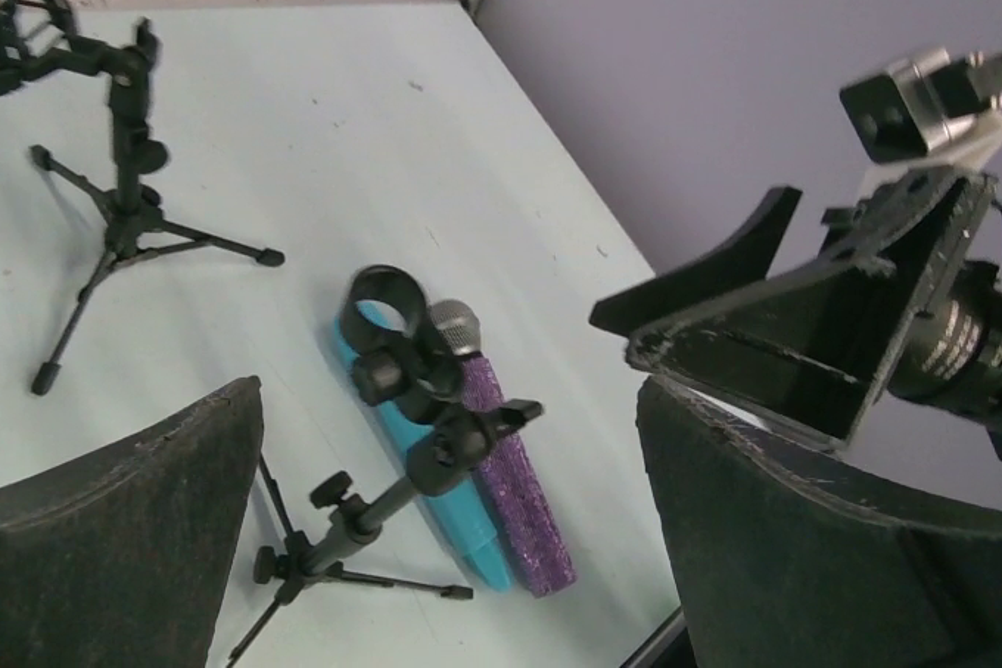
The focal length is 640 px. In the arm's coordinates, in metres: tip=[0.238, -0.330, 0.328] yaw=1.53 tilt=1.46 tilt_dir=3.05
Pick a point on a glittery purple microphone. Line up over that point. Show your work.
Glittery purple microphone: pixel (506, 472)
Going straight down, the gripper lands at: (247, 601)
Gap right in the picture ~ 0.170 m
Gap up in the picture ~ 0.097 m
Picture right, in the arm's axes = (cos(yaw), sin(yaw)) = (cos(1.53), sin(1.53)) = (0.041, 0.999)
Picture up, in the arm's axes = (-sin(yaw), cos(yaw)) = (-0.999, 0.041)
Move = gap right * picture right + gap up * picture up = 0.170 * (0.041, 0.999) + 0.097 * (-0.999, 0.041) = (-0.090, 0.174) m
Goal = tip + move = (0.238, -0.330) + (-0.090, 0.174) = (0.148, -0.156) m
Length of the move = sqrt((-0.090)**2 + 0.174**2) = 0.196 m
Lined up before the move (within 0.02 m)? 0.196 >= 0.02, so no
